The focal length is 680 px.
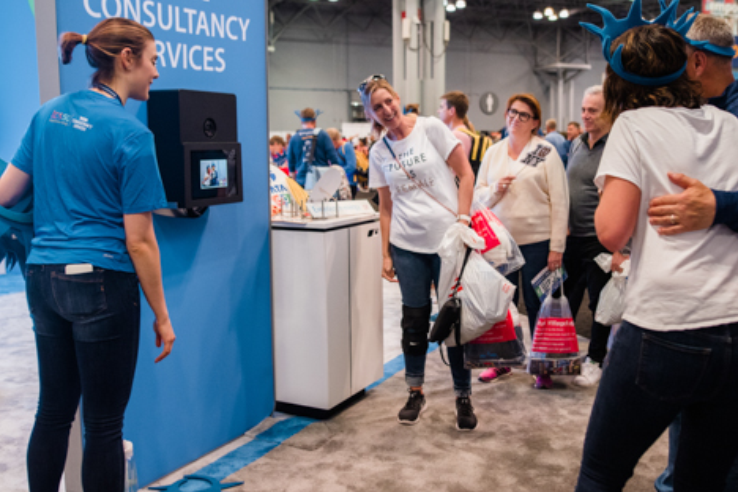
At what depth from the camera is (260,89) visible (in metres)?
2.99

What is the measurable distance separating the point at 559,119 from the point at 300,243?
73.6 feet

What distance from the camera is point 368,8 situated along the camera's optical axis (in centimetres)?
2160

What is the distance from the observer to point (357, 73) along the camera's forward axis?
2176cm

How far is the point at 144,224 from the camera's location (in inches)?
71.6

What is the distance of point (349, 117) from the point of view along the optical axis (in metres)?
22.2

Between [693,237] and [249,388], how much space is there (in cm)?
218

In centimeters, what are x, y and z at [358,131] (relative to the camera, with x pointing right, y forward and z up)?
(-22, 1566, 263)

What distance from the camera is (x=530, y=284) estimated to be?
344cm

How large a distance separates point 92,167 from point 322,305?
4.60 ft

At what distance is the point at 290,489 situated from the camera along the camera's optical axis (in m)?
2.45

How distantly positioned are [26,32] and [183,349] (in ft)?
17.1

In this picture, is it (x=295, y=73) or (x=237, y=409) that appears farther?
(x=295, y=73)

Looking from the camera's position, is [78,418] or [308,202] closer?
[78,418]

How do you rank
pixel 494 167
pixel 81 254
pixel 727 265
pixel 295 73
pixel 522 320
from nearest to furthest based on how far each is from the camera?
pixel 727 265
pixel 81 254
pixel 494 167
pixel 522 320
pixel 295 73

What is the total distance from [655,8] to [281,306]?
70.6 ft

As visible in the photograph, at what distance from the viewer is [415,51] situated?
36.7 feet

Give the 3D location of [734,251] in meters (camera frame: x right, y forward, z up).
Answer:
(0.70, 1.25, -0.01)

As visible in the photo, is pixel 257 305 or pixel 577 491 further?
pixel 257 305

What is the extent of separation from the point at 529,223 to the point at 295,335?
125cm

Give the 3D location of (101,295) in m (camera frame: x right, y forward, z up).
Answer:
(-0.69, 1.80, -0.13)

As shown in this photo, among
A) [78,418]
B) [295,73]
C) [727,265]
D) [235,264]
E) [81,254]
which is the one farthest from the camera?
[295,73]

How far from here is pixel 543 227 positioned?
10.9 feet
